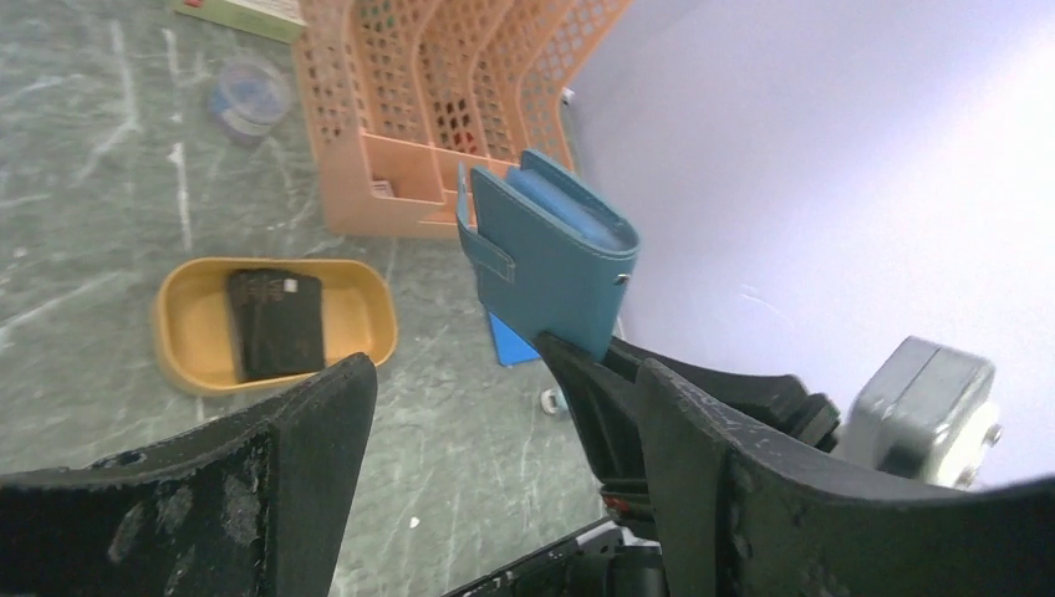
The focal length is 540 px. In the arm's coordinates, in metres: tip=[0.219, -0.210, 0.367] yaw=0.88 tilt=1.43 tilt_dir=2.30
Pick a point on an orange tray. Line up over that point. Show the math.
Orange tray: at (192, 317)
Spot straight below the gripper: (149, 485)
Offset right in the picture ≈ -0.009 m, after correcting for the viewing angle (in raw pixels, the point is right of the landing spot)
Offset up in the picture ≈ 0.125 m
Picture right, in the arm's axes = (cos(yaw), sin(yaw)) = (cos(0.88), sin(0.88)) = (0.637, 0.771)
Picture up, in the arm's axes = (-sin(yaw), cos(yaw)) = (-0.771, 0.637)
Move = offset right * picture right + offset up * picture up = -0.009 * (0.637, 0.771) + 0.125 * (-0.771, 0.637) = (-0.102, 0.073) m
Target = tip + move = (0.219, -0.210) + (-0.102, 0.073) = (0.117, -0.137) m
Distance to move = sqrt((-0.102)^2 + 0.073^2) = 0.125 m
Lined up before the move (within 0.02 m)? 0.125 >= 0.02, so no
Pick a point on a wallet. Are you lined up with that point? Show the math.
Wallet: at (551, 245)
Spot straight below the gripper: (149, 485)
Offset right in the picture ≈ 0.042 m
Offset up in the picture ≈ 0.068 m
Picture right, in the arm's axes = (cos(yaw), sin(yaw)) = (cos(0.88), sin(0.88)) = (0.637, 0.771)
Picture up, in the arm's axes = (-sin(yaw), cos(yaw)) = (-0.771, 0.637)
Move = offset right * picture right + offset up * picture up = 0.042 * (0.637, 0.771) + 0.068 * (-0.771, 0.637) = (-0.026, 0.076) m
Target = tip + move = (0.219, -0.210) + (-0.026, 0.076) = (0.193, -0.134) m
Distance to move = sqrt((-0.026)^2 + 0.076^2) = 0.080 m
Lined up (within 0.02 m)? 0.080 >= 0.02, so no
